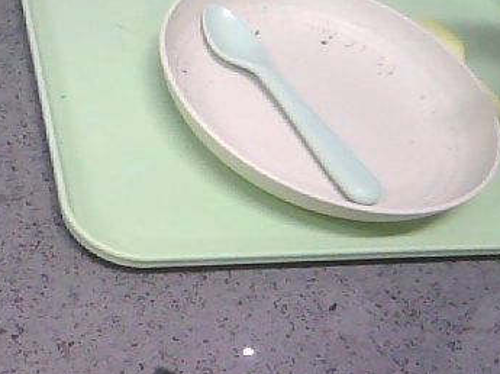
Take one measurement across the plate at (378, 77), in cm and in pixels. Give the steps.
Actual size ≈ 19.4 cm
Edges: (165, 17), (489, 179)
Size in the image = √((489 - 165)² + (179 - 17)²) = 362 px
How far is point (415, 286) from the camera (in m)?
0.355
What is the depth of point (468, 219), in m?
0.391
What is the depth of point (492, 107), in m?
0.411
